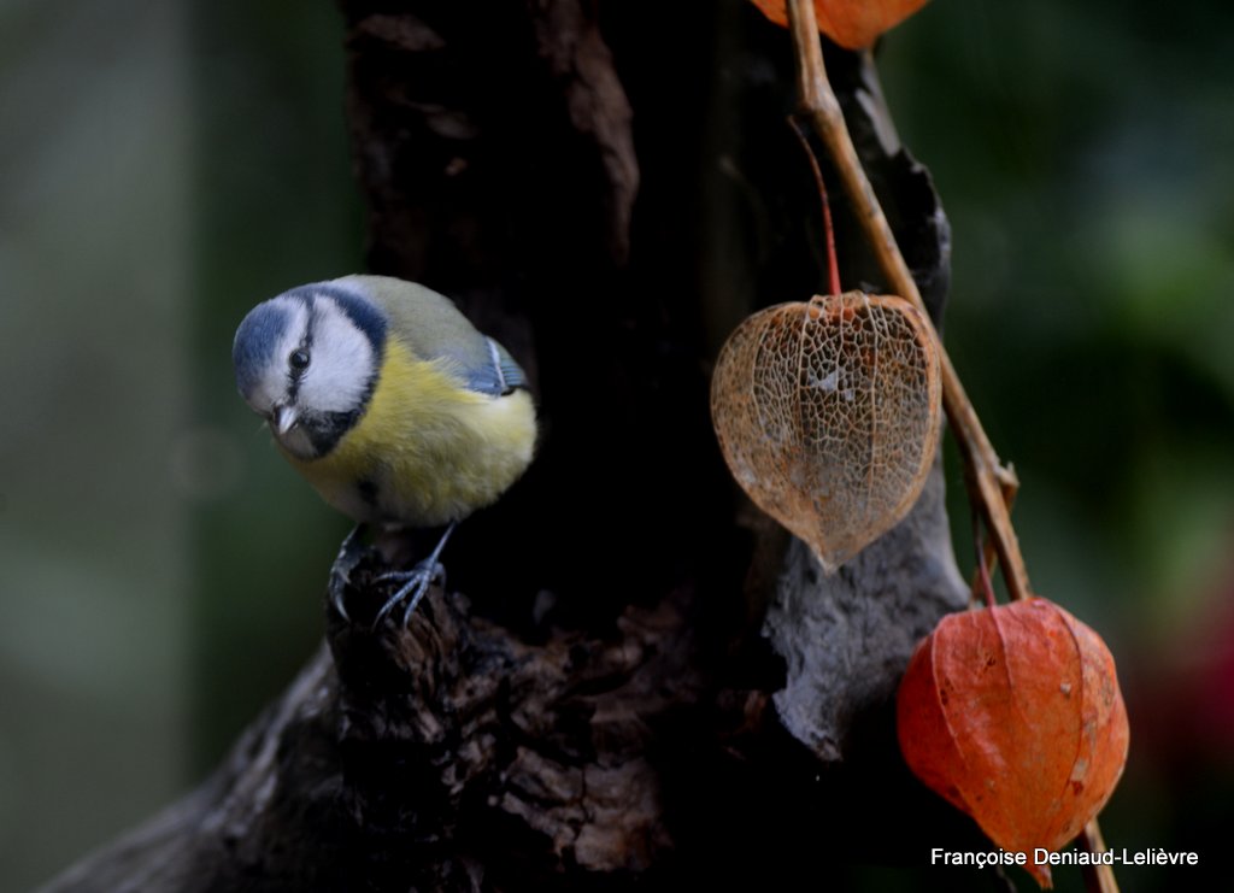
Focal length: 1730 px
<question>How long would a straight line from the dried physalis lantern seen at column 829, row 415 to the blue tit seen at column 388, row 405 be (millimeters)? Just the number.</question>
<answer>92</answer>
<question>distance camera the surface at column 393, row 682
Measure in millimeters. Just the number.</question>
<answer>293</answer>
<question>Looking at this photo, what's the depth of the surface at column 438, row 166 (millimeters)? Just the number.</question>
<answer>356</answer>
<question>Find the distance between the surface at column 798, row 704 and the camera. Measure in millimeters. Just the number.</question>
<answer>296</answer>
